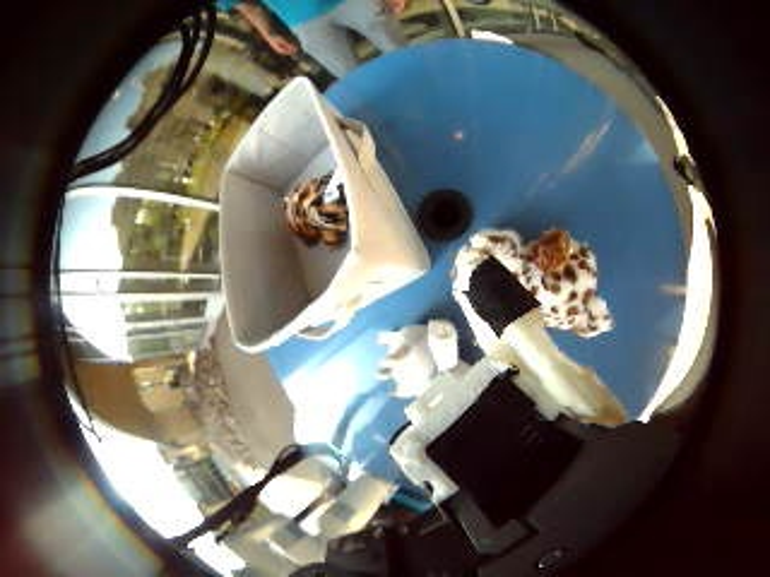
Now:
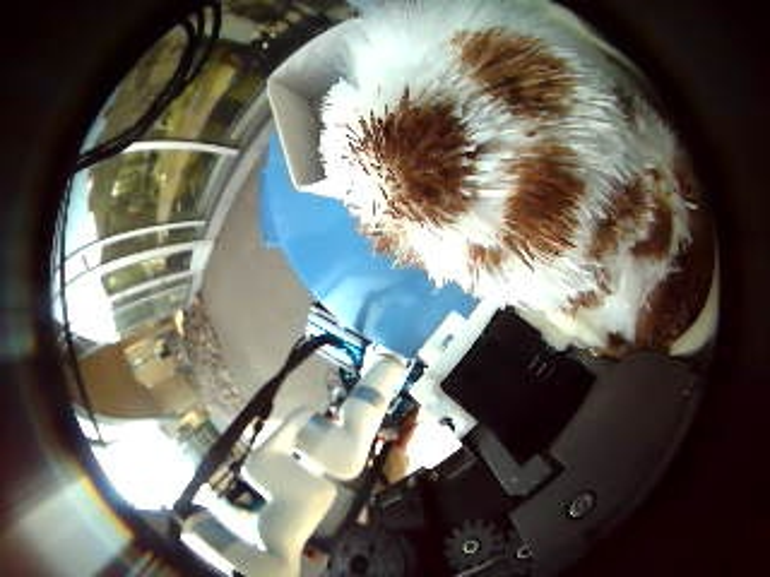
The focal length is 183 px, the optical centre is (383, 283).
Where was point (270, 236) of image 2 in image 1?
hidden
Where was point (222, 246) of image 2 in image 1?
[237, 301]
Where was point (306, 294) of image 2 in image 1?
hidden
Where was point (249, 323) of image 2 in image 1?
[257, 380]
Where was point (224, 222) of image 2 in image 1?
hidden
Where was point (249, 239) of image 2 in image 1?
hidden
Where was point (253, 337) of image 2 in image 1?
[261, 395]
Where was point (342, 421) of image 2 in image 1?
[317, 529]
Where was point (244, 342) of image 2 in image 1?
[252, 397]
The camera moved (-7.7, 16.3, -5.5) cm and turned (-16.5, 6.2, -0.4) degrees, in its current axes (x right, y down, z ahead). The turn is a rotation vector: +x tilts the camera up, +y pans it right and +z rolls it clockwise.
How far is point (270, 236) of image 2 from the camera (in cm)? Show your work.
Same point in image 1: hidden, so can't triangulate
Estimated depth ~ 92.5 cm
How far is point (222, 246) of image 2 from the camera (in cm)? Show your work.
Same point in image 1: (237, 301)
Lens distortion: too large to triangulate
Estimated depth ~ 192.3 cm
